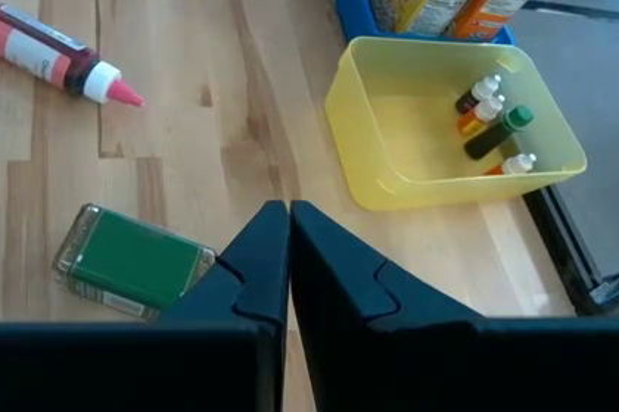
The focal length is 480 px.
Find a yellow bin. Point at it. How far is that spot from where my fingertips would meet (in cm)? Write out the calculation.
Where the fingertips would meet: at (298, 228), depth ≈ 10.9 cm
Yellow bin: at (373, 161), depth ≈ 33.4 cm
Forward = object depth - fingertip depth = 33.4 - 10.9 = 22.5 cm
Right of the fingertips ≈ 7.4 cm
Down from the fingertips ≈ -0.8 cm
Distance = sqrt(forward^2 + right^2 + down^2) = sqrt(22.5^2 + 7.4^2 + (-0.8)^2) = 23.7 cm
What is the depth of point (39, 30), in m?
0.327
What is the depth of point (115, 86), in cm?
33.3
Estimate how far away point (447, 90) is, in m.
0.451
